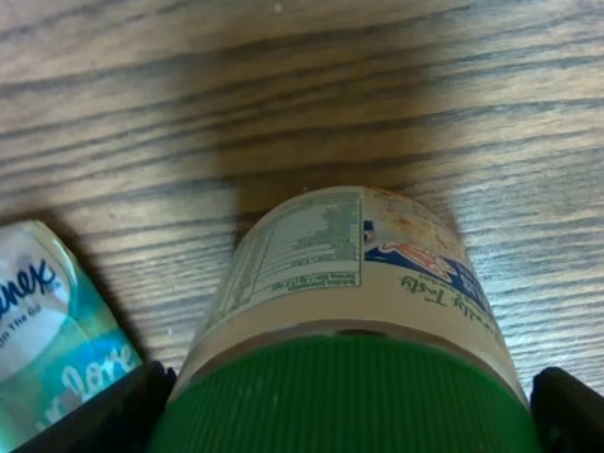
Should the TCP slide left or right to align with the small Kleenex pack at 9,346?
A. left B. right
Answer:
A
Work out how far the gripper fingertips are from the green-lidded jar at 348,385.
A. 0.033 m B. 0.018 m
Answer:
A
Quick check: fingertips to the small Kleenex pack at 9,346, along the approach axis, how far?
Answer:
0.011 m
